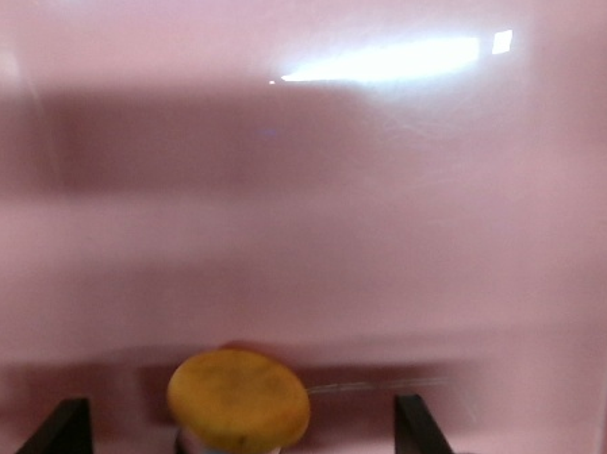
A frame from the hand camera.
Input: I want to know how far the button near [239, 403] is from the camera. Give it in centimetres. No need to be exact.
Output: 15 centimetres
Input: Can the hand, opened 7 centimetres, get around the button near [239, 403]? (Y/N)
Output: Y
